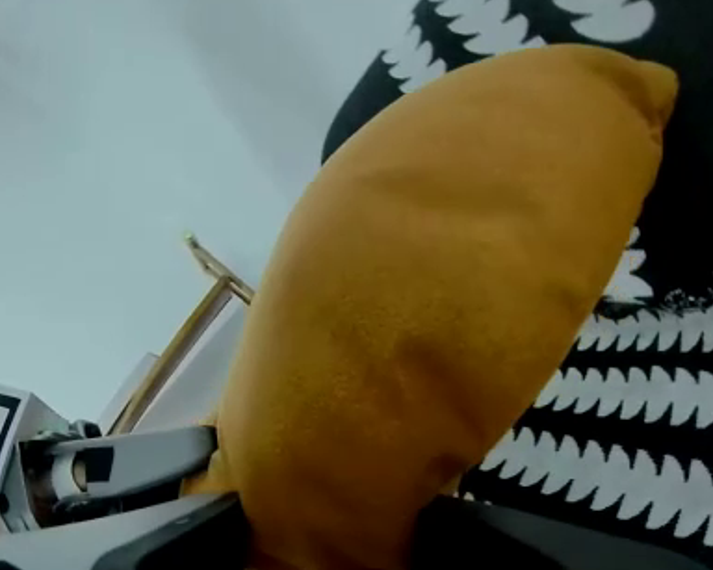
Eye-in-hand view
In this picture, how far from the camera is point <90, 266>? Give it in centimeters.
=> 73.2 centimeters
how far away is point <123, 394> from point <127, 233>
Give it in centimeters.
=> 59.3 centimeters
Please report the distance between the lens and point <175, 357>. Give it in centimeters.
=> 59.1 centimeters
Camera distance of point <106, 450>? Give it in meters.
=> 0.096 meters
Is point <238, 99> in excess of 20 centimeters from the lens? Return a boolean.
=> True
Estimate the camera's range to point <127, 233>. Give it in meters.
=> 0.807 meters
